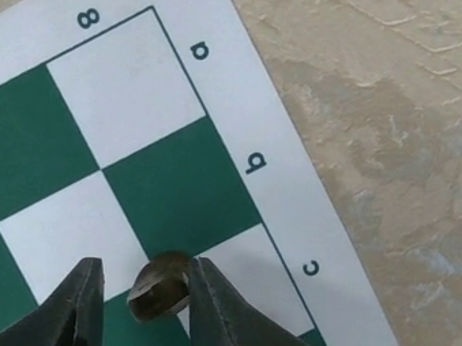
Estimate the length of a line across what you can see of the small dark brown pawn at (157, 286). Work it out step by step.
Actual size ≈ 1.9 cm
Edge pixels: (156, 317), (160, 253)
Apparent size = √((160 - 156)² + (317 - 253)²) = 64 px
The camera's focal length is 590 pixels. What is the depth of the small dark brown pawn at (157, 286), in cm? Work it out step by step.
Depth = focal length · actual size / apparent size = 590 · 1.9 / 64 = 17.5 cm
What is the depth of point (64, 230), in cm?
18.4
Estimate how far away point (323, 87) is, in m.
0.181
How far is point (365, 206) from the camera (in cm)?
18.3
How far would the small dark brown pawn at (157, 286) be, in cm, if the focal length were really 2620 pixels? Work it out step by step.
Depth = focal length · actual size / apparent size = 2620 · 1.9 / 64 = 77.8 cm
